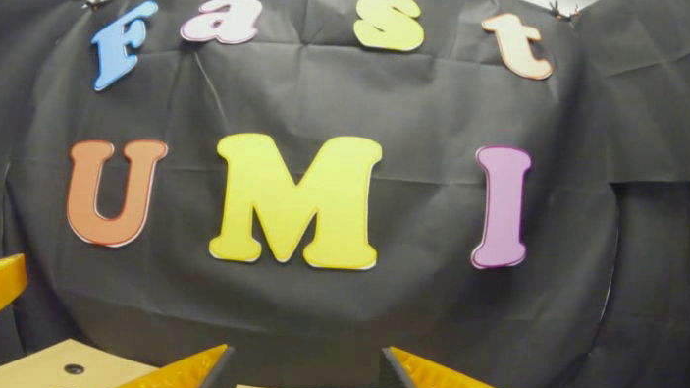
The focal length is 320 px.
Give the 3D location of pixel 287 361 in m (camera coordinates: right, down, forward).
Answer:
(-0.120, 0.424, 0.594)

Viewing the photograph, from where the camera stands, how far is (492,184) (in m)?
0.69

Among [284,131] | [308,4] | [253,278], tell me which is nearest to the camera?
[253,278]

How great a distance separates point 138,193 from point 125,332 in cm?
40.8

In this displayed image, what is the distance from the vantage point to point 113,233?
0.60m

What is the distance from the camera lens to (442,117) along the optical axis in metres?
0.73

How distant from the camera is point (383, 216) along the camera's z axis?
2.188 ft

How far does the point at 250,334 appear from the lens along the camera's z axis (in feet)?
1.96

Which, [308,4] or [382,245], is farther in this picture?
[308,4]

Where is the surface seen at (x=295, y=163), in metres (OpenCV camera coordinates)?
(-0.108, -0.077, 0.683)

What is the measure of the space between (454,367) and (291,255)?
1.655ft

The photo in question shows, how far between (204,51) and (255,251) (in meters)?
0.62

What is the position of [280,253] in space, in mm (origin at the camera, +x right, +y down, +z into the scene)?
(-136, 143, 637)

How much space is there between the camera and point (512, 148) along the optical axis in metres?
0.71

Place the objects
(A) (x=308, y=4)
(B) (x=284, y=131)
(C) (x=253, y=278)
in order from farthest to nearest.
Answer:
(A) (x=308, y=4)
(B) (x=284, y=131)
(C) (x=253, y=278)

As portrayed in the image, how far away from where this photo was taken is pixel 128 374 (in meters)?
0.48

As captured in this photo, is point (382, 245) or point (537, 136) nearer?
point (382, 245)

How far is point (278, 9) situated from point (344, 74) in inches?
13.84

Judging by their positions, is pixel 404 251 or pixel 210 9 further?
pixel 210 9

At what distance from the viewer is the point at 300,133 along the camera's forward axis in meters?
0.70

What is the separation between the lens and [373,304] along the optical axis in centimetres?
62.5

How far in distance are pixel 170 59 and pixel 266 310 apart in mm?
798

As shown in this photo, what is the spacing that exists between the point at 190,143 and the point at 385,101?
18.95 inches
